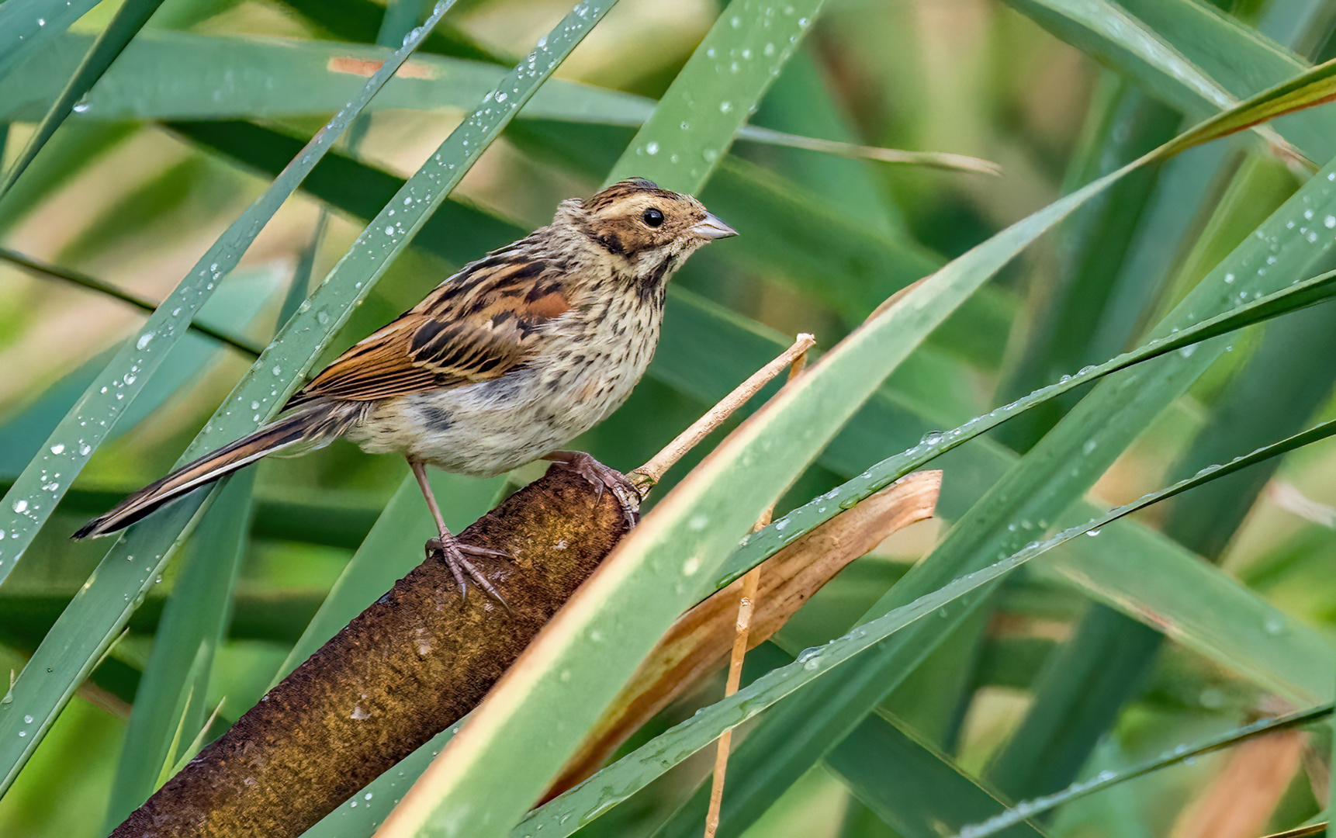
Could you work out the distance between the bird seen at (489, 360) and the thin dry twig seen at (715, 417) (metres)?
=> I get 0.071 metres.
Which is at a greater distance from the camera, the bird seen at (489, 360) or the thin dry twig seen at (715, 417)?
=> It's the bird.
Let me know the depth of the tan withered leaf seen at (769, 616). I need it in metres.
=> Roughly 0.235 metres.
